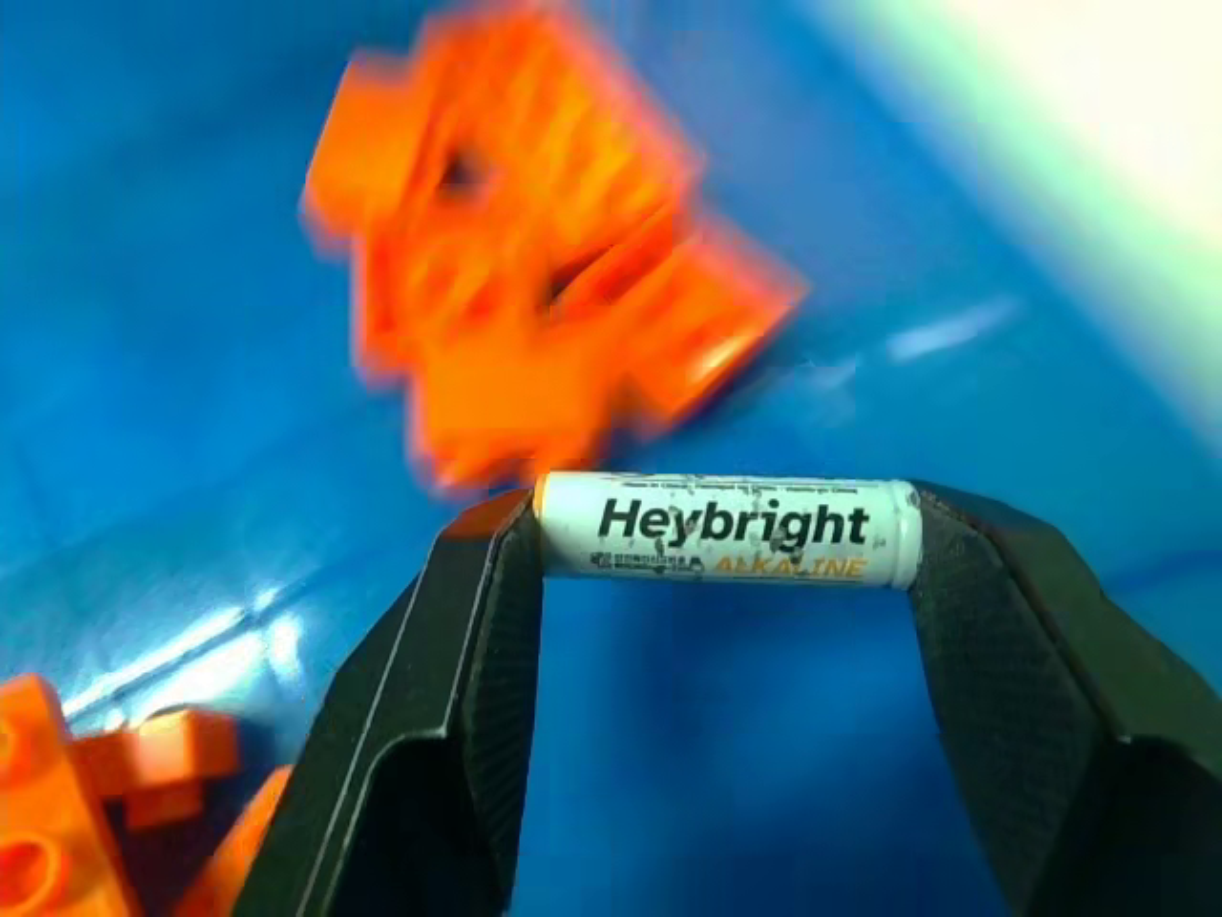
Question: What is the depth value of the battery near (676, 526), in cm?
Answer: It's about 9.4 cm away.

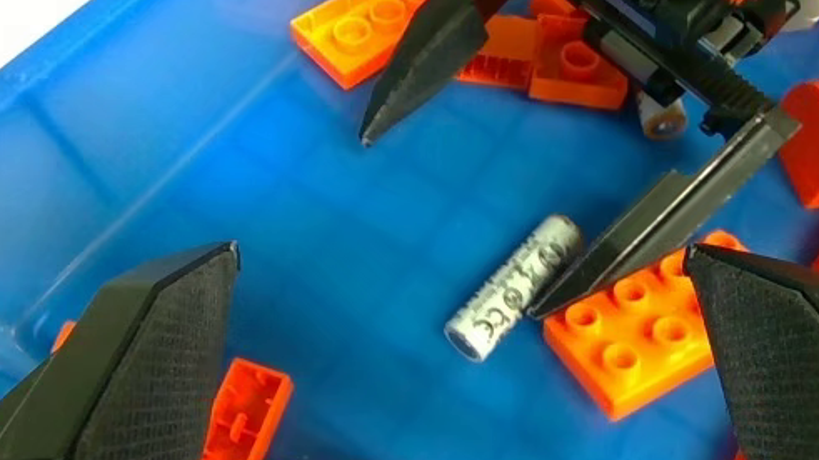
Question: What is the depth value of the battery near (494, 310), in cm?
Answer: It's about 17.6 cm away.

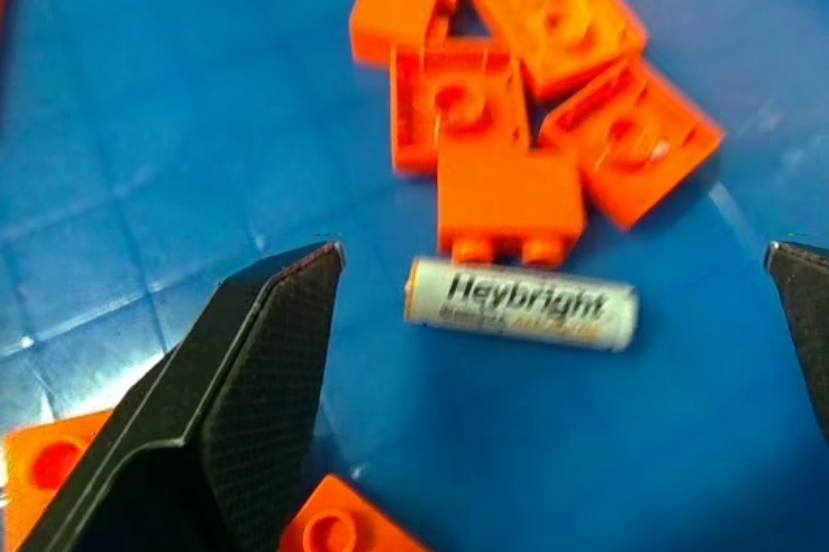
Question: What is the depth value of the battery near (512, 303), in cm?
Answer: It's about 12.7 cm away.

